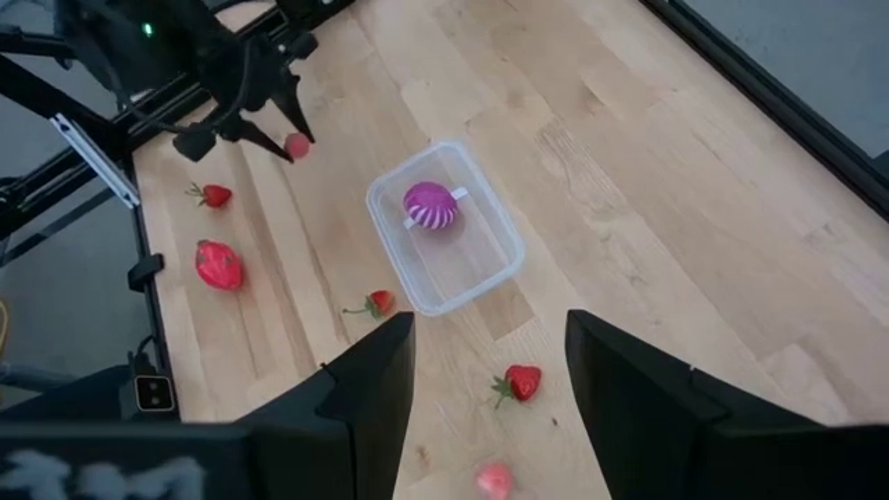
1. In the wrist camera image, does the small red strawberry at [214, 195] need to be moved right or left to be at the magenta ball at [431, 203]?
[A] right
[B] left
A
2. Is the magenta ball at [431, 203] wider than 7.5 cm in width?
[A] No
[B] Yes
A
